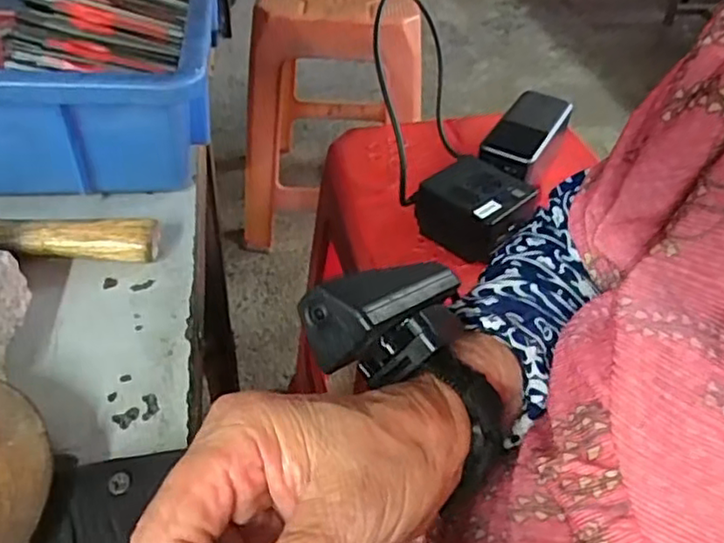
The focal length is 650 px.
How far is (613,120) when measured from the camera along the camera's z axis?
74.50 inches

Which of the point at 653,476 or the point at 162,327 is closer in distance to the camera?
the point at 653,476

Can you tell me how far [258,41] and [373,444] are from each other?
1014 millimetres

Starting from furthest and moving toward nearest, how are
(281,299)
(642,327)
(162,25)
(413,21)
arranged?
(281,299) > (413,21) > (162,25) > (642,327)

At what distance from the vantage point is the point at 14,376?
0.274 m

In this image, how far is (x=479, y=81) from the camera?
201.6 cm

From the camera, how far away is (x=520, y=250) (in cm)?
35.7

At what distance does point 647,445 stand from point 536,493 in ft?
0.217

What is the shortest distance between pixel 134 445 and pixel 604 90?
6.700ft

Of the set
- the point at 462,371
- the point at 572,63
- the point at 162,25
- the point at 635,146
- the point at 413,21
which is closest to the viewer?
the point at 462,371

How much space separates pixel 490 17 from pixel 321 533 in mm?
2553

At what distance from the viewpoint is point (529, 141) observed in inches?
24.20

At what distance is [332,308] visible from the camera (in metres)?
0.239

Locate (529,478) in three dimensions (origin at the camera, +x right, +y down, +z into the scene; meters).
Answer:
(0.068, 0.084, 0.263)

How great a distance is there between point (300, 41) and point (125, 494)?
3.302 feet

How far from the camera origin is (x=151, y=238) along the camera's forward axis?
322mm

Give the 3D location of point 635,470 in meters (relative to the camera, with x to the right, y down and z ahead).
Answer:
(0.085, 0.061, 0.201)

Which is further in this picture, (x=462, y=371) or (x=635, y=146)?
(x=635, y=146)

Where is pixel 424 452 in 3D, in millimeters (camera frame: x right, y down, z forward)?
(20, 58, 209)

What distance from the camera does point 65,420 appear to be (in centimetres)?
26.0

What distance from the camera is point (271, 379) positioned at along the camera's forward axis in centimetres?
109.2

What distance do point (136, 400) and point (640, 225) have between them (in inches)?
8.63

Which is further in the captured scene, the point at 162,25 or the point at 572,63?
the point at 572,63
